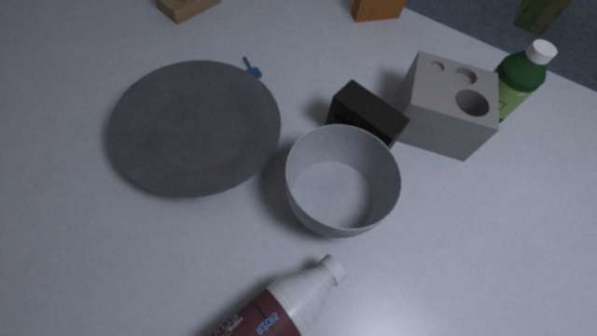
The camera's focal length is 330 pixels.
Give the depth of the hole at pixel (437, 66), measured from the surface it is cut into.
Roughly 0.5 centimetres
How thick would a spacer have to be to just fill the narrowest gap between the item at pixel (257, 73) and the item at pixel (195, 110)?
Roughly 2.0 centimetres
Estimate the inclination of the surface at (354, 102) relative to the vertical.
Roughly 90 deg
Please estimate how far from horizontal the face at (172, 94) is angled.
Roughly 20 deg
